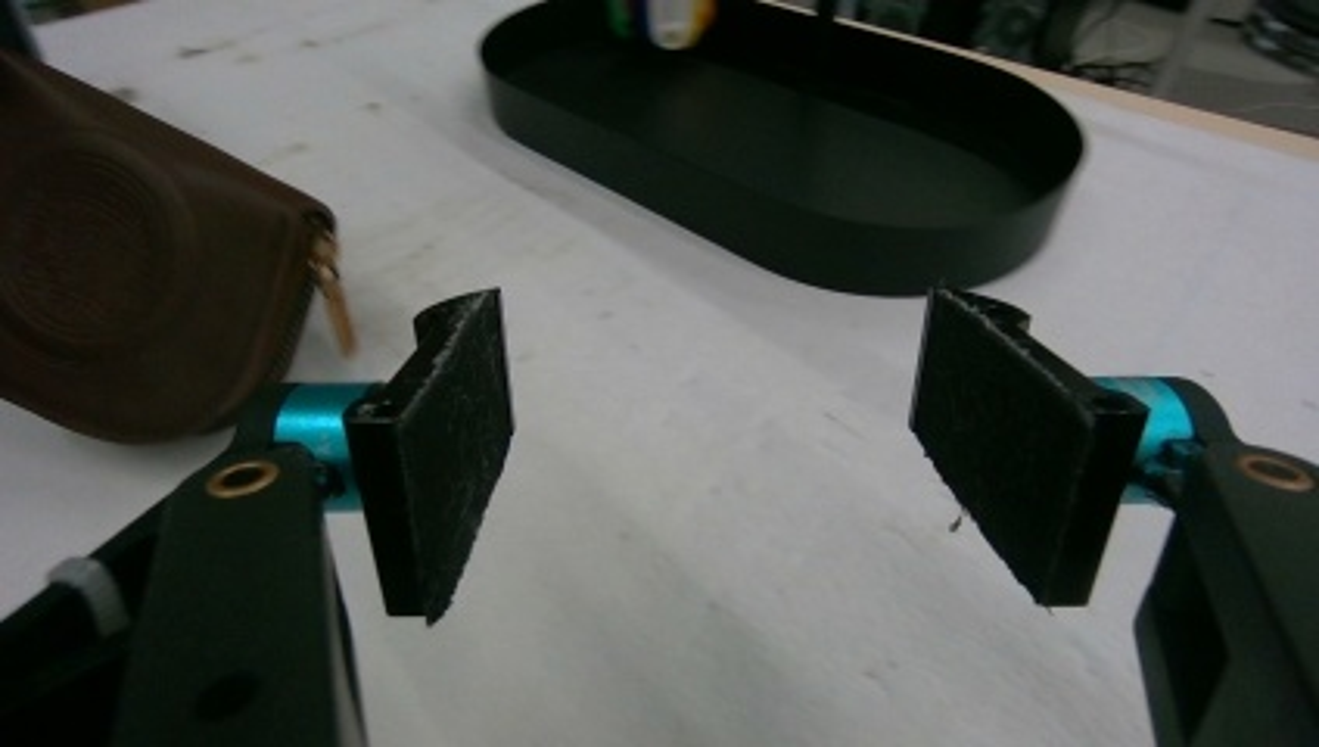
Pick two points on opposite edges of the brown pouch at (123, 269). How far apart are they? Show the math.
Actual size ≈ 8.5 cm
Opposite edges: (49, 419), (189, 138)
Size in pixels = √((189 - 49)² + (419 - 138)²) = 314 px
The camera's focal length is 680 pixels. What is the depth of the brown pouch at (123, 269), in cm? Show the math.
Distance = focal length · actual size / size in pixels = 680 · 8.5 / 314 = 18.4 cm
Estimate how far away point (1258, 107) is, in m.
1.666
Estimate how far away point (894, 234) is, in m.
0.219
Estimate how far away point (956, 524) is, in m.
0.173
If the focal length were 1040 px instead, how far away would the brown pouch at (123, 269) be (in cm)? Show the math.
Distance = focal length · actual size / size in pixels = 1040 · 8.5 / 314 = 28.2 cm
